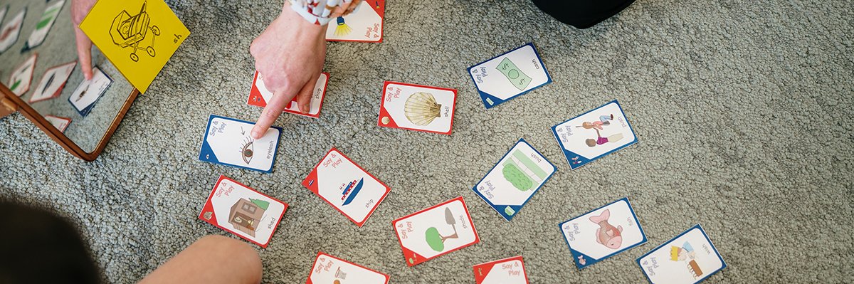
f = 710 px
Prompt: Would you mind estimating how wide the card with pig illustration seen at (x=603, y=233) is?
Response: 2.2 in

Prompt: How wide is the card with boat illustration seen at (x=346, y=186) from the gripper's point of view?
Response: 2.1 in

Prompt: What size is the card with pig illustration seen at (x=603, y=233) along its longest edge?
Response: 3.3 in

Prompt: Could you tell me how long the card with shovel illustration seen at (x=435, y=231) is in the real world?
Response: 3.3 in

